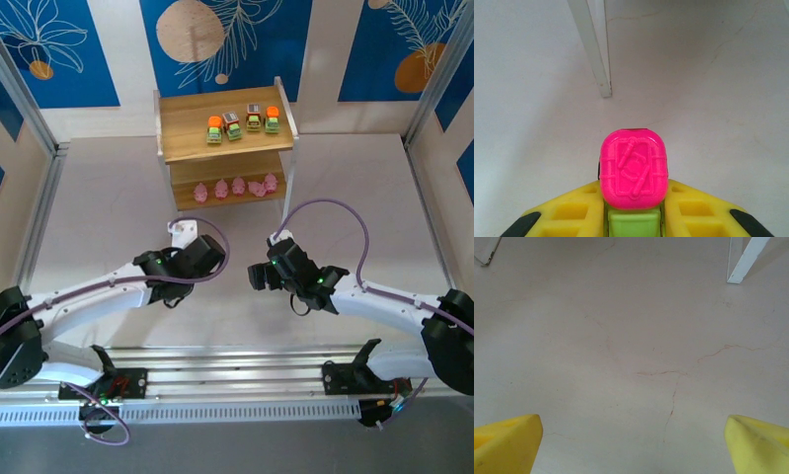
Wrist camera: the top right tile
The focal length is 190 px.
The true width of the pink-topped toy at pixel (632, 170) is 25 mm.
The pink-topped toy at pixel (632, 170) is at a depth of 70 mm.
